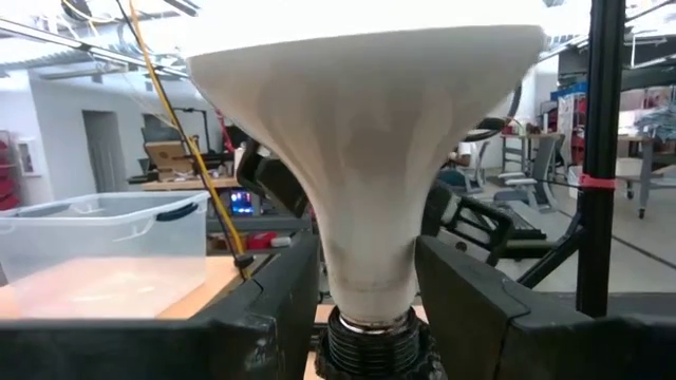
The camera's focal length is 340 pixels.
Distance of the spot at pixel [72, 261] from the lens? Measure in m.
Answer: 0.750
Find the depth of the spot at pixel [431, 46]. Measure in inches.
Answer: 2.9
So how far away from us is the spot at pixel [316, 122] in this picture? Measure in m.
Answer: 0.085
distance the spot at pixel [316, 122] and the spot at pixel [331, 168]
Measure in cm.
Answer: 1.5
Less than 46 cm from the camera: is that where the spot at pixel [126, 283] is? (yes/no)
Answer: No.
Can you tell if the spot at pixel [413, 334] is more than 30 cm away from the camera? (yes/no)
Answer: No.
